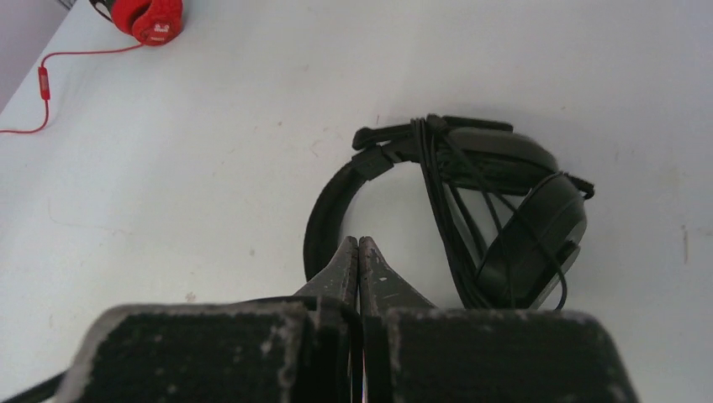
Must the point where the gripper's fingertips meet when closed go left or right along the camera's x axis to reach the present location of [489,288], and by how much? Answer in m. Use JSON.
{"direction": "right", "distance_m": 0.070}

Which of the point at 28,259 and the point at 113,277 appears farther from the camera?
the point at 28,259

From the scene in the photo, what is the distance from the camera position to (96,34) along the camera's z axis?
1.848 ft

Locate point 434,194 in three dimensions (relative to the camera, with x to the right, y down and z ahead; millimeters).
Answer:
(47, -5, 227)

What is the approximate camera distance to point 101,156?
442mm

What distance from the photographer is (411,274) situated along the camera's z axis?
271mm

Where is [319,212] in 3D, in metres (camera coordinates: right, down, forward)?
(-0.030, 0.008, 0.279)

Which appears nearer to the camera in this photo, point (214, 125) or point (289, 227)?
point (289, 227)

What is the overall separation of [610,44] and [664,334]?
0.739 feet

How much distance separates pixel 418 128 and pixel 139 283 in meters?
0.302

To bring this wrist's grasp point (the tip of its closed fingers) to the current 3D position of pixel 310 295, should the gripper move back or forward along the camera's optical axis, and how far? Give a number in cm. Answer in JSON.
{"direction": "back", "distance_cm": 6.2}

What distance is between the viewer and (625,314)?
8.72 inches

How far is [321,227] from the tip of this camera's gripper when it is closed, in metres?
0.130

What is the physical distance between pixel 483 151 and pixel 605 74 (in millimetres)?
156

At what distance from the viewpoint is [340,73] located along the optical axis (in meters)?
0.372

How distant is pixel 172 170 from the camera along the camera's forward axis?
0.393 m

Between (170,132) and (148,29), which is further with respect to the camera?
(148,29)

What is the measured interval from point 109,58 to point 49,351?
1.321ft

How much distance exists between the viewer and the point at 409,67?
348 mm

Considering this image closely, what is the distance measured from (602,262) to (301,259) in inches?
8.65

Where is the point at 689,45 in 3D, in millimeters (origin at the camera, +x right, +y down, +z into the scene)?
(251, -119, 273)

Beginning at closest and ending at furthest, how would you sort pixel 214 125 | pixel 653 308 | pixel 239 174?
pixel 653 308 → pixel 239 174 → pixel 214 125

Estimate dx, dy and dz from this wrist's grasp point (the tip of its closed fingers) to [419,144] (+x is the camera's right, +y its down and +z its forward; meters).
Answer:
(0.040, -0.055, 0.088)

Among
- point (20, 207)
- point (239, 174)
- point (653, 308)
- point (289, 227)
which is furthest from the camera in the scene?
point (20, 207)

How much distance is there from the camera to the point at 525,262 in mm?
185

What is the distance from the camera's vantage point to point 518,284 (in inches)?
7.40

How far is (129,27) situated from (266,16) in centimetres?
17.3
